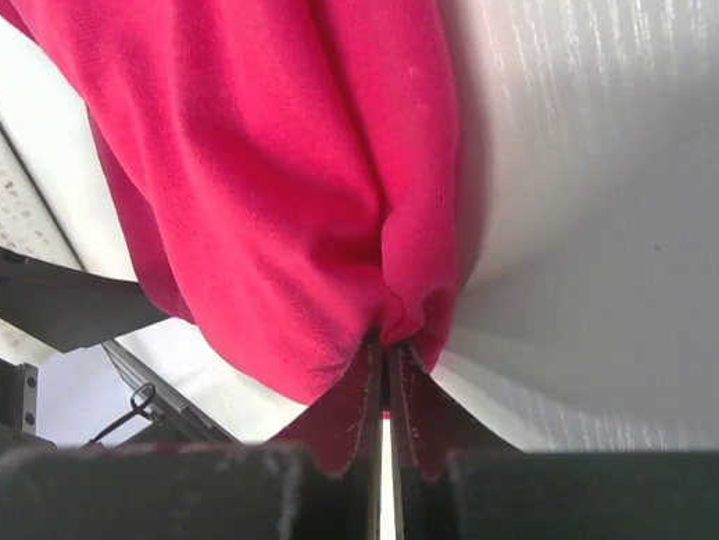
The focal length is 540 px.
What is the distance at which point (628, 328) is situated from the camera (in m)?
0.091

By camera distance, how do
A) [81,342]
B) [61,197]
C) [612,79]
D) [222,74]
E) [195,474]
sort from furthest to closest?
[61,197] → [81,342] → [222,74] → [612,79] → [195,474]

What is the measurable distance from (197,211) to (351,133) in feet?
0.215

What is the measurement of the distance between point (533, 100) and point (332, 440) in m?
0.061

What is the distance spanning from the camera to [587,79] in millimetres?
76

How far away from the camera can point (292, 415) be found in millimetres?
271

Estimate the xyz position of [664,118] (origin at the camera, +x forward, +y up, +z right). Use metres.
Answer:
(0.070, 0.020, 0.041)

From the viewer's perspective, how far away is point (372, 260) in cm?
12.9

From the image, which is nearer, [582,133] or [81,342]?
[582,133]

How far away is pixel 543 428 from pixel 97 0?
0.488 feet

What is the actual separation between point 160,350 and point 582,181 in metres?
0.455

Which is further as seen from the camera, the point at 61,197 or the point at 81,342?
the point at 61,197

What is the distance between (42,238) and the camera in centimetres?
55.2

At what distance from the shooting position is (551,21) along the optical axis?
0.076m

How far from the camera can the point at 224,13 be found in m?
0.114

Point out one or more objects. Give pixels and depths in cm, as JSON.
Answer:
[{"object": "fabric", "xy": [265, 149], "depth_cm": 12.7}]

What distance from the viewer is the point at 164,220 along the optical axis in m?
0.169

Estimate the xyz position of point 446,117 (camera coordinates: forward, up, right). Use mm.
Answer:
(98, 28, 16)
